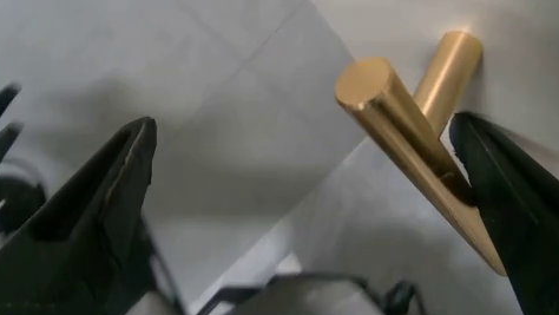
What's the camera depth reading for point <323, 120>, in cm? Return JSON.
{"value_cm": 99.5}
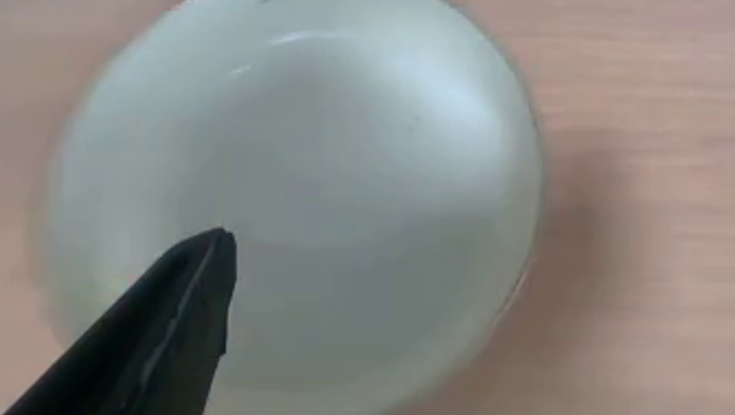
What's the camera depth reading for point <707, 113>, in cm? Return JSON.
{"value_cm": 21.3}
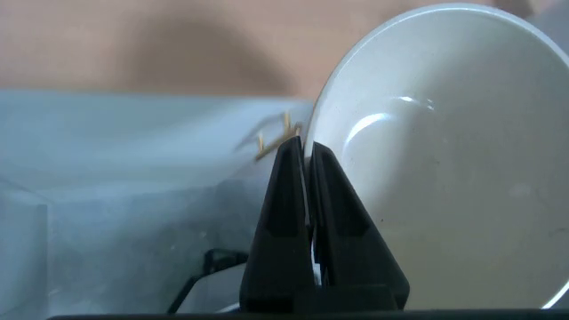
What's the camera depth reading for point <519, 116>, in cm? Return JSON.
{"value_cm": 14.9}
